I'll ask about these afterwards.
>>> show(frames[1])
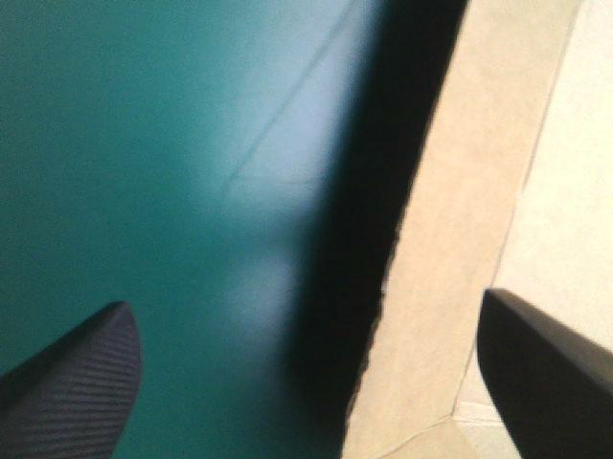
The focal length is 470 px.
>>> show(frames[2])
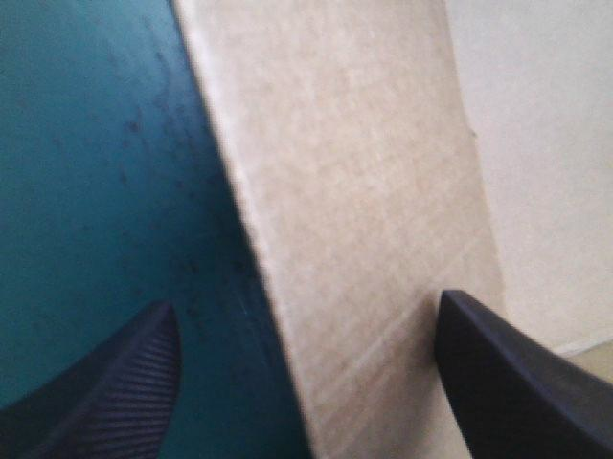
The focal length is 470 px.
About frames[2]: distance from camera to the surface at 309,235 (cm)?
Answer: 8.7 cm
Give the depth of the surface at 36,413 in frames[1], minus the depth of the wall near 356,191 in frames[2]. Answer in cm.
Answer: -2.5 cm
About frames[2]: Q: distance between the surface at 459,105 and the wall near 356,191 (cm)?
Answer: 8.4 cm
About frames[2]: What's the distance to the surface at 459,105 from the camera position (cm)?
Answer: 16.6 cm
